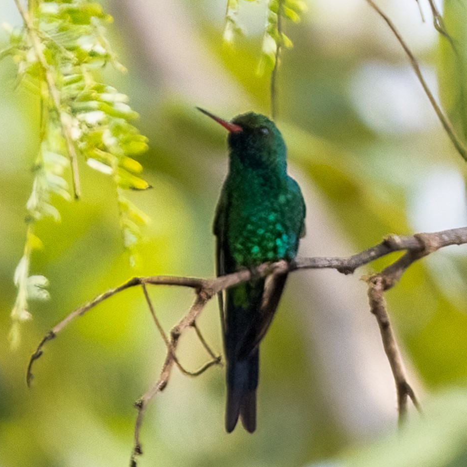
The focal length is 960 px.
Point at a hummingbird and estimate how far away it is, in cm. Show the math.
Location: (249, 245)
Edge pixels: (242, 424), (261, 114)
Apparent size = √((261 - 242)² + (424 - 114)²) = 311 px
Physical size ≈ 9.1 cm
Depth = focal length × physical size / apparent size = 960 × 9.1 / 311 = 28.1 cm
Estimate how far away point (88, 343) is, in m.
0.302
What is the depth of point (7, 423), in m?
0.301
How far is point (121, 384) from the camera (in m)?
0.304
